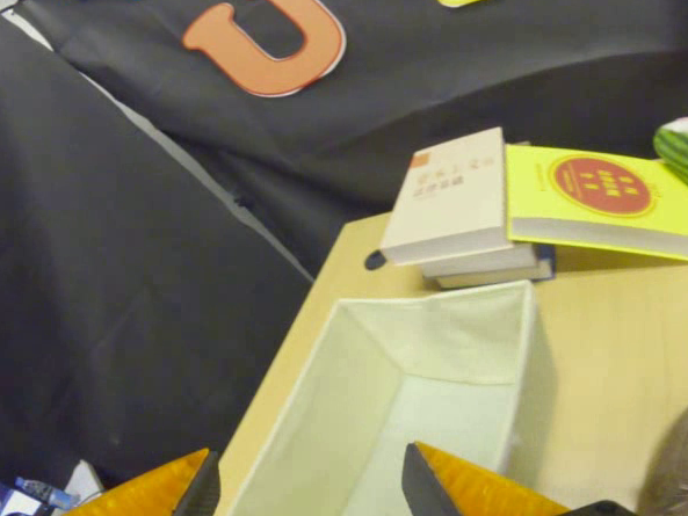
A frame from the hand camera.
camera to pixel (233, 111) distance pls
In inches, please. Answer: 31.3
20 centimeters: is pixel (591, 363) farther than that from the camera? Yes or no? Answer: yes
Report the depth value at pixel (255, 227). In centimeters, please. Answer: 102.2
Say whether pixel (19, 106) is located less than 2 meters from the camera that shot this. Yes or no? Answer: yes
